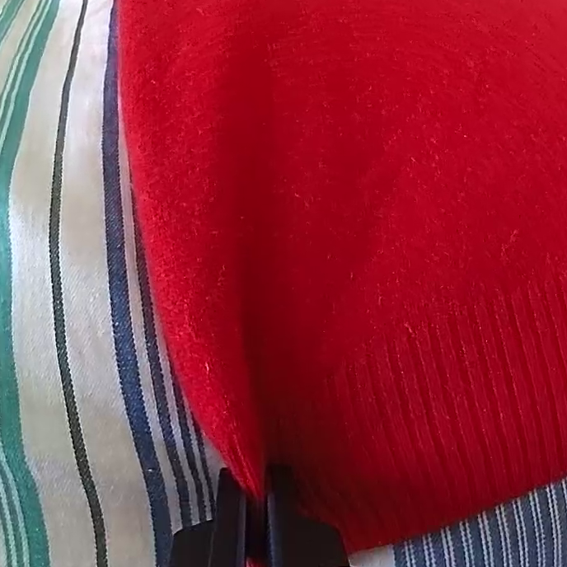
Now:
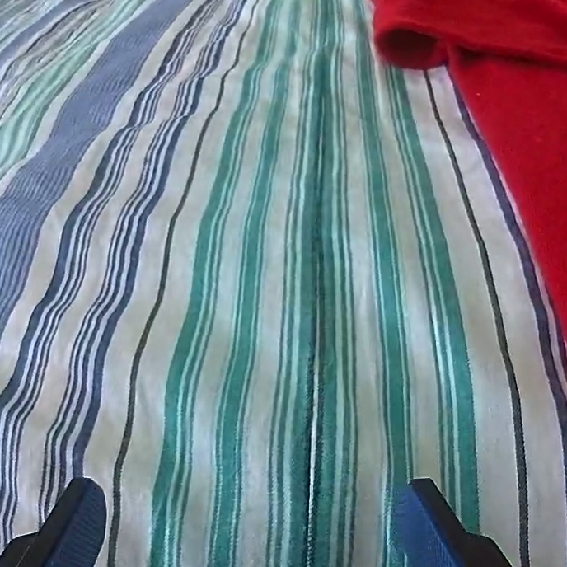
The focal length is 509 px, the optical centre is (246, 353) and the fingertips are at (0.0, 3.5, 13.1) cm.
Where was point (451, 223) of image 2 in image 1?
[48, 69]
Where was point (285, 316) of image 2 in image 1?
out of view
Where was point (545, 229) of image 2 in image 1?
[137, 51]
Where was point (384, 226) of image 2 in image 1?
out of view
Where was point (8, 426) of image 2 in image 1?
out of view
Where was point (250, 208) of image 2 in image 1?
out of view
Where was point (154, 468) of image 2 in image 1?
out of view
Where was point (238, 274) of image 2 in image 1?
out of view
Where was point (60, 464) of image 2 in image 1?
out of view
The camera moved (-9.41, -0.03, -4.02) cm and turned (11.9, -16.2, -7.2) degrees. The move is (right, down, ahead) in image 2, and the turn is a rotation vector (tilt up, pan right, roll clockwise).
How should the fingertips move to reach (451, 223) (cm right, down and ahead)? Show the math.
Match in image 1: (48, 69)
Lens distortion: too large to triangulate
Depth by eye ≈ 17.6 cm
Right of the camera ≈ 7.7 cm
Down from the camera ≈ -4.9 cm
From the fingertips = (right, down, depth) - fingertips = (7.7, -4.9, 17.6) - (0.0, 3.5, 13.1) = (7.7, -8.4, 4.5) cm
Between the fingers? no
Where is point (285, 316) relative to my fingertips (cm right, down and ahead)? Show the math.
Match in image 1: out of view, so can't triangulate
Depth by eye ≈ 17.1 cm
Right of the camera = (x - centre x) * depth / focal length = (285 - 246) * 17.1 / 509 = 1.3 cm
Down from the camera = (y - centre y) * depth / focal length = (316 - 353) * 17.1 / 509 = -1.2 cm
From the fingertips = (right, down, depth) - fingertips = (1.3, -1.2, 17.1) - (0.0, 3.5, 13.1) = (1.3, -4.7, 4.0) cm
Between the fingers? no
